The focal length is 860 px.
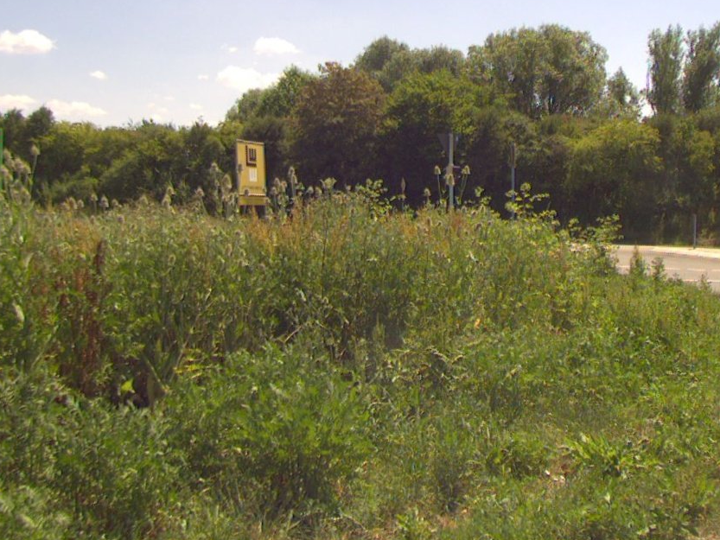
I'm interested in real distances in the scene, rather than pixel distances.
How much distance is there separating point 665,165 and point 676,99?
1306cm

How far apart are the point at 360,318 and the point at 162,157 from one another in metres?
54.6

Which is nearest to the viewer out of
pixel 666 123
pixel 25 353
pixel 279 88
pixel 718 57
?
pixel 25 353

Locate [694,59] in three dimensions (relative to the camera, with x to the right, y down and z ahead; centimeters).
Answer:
(2282, -1383, 5781)

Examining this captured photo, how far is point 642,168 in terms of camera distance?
50680 millimetres

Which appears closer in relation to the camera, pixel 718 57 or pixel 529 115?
pixel 718 57

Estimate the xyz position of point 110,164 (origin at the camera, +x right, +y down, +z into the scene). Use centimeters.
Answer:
(-1784, -725, 6123)

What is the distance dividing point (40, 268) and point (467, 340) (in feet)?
11.7

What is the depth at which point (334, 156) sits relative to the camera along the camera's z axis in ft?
184

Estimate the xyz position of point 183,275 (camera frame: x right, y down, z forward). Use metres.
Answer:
(-1.22, 0.03, 5.94)

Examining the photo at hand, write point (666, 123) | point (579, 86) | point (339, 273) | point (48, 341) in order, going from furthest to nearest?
point (579, 86) → point (666, 123) → point (339, 273) → point (48, 341)

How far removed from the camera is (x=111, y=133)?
63056mm

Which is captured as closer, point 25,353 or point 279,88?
point 25,353

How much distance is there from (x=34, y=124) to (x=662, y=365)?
62.9 meters

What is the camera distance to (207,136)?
194 feet

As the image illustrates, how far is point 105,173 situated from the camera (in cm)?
6026

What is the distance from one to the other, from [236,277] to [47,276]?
1418mm

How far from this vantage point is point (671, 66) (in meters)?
60.1

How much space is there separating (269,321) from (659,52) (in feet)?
195

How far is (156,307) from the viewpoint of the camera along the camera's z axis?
18.8ft

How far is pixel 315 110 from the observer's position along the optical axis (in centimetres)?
5459

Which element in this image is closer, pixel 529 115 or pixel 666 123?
pixel 666 123

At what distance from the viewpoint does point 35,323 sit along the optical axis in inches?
197
